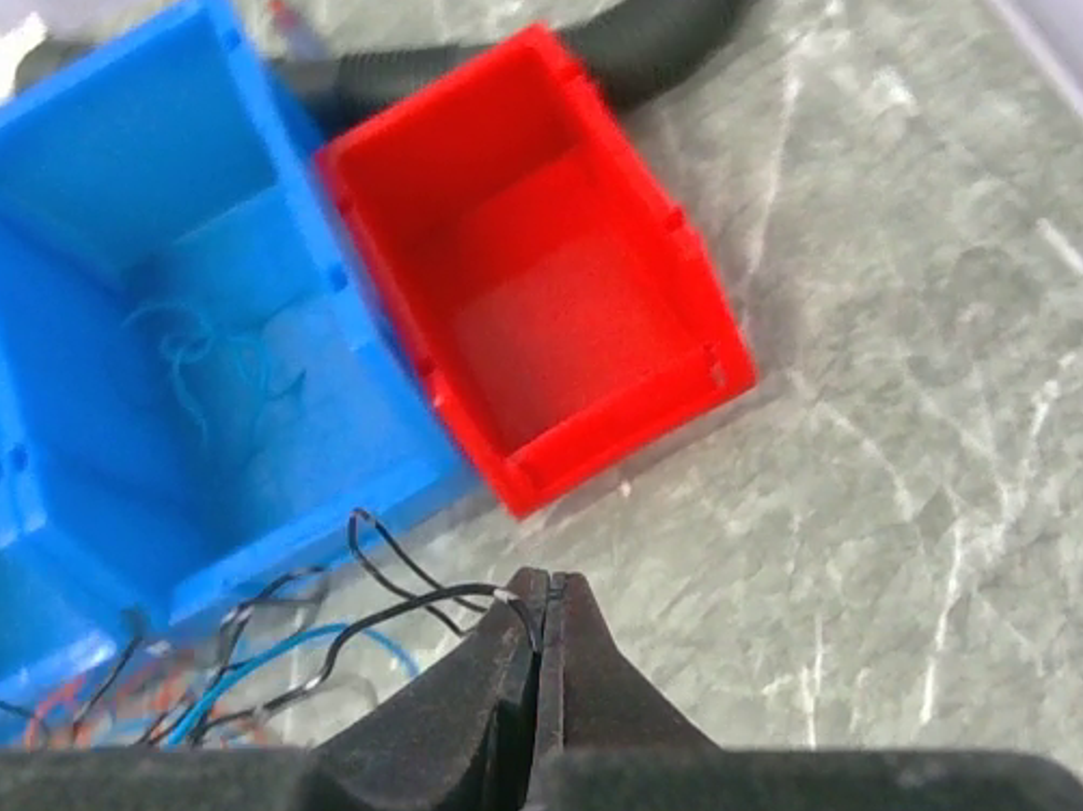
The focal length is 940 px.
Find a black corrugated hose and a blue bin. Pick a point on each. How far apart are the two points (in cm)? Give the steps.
Black corrugated hose: at (643, 44), depth: about 45.0 cm
Blue bin: at (193, 402), depth: about 47.9 cm
Difference in the image plane: about 28.6 cm
Depth difference = 47.9 - 45.0 = 2.9 cm
Distance = sqrt(difference in the image plane^2 + depth difference^2) = sqrt(28.6^2 + 2.9^2) = 28.7 cm
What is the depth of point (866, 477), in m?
0.40
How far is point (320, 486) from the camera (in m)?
0.45
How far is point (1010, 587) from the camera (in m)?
0.38
